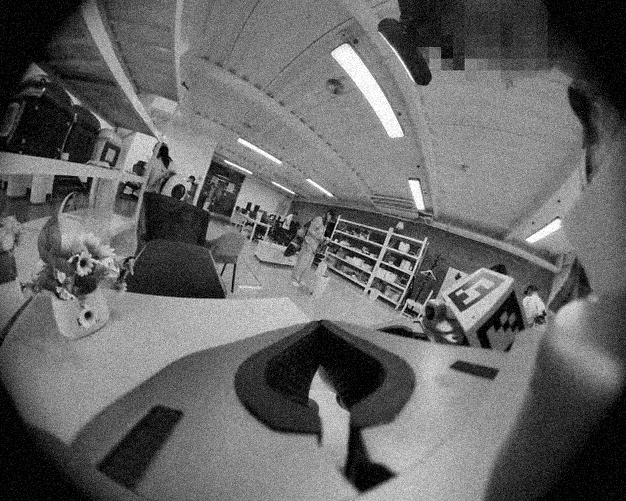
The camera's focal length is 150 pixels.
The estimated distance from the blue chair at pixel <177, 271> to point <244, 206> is 4.90 metres.
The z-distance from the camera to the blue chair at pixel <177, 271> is 0.49 metres.
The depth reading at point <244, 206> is 4.73 metres.
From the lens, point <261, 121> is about 2.45 metres away.
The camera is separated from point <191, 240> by 0.83 metres.
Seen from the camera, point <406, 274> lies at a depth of 3.55 metres.
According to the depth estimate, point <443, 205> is 2.86 metres from the camera.
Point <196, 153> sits 3.38 metres from the camera.
